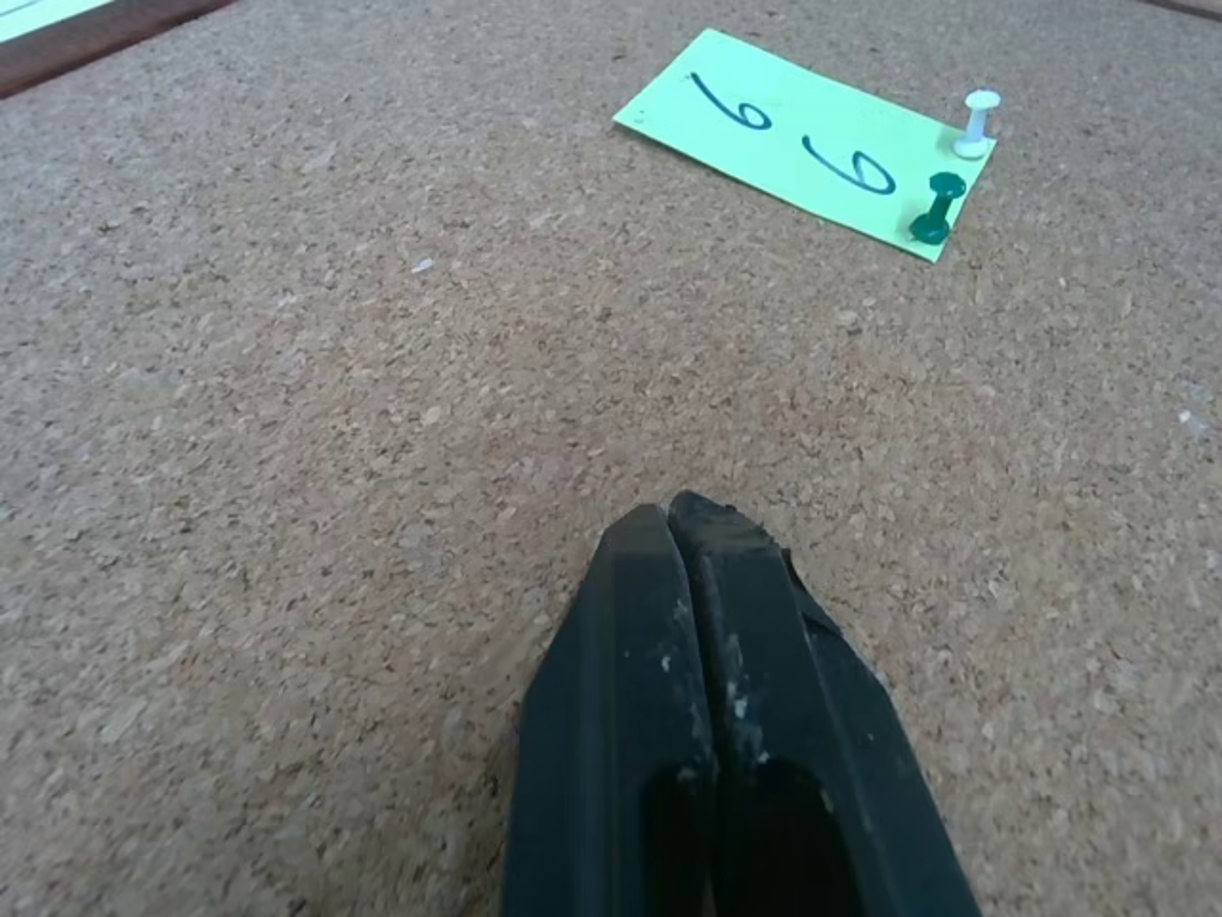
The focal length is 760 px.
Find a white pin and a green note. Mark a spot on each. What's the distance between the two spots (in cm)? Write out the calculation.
White pin: at (974, 144), depth: about 17.3 cm
Green note: at (850, 157), depth: about 16.9 cm
Difference across the image: about 3.1 cm
Depth difference = 17.3 - 16.9 = 0.4 cm
Straight-line distance = sqrt(difference across the image^2 + depth difference^2) = sqrt(3.1^2 + 0.4^2) = 3.1 cm
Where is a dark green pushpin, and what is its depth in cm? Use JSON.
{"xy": [930, 228], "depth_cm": 15.1}
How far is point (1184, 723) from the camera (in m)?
0.095
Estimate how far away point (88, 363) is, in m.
0.119
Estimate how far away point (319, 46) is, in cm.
18.4
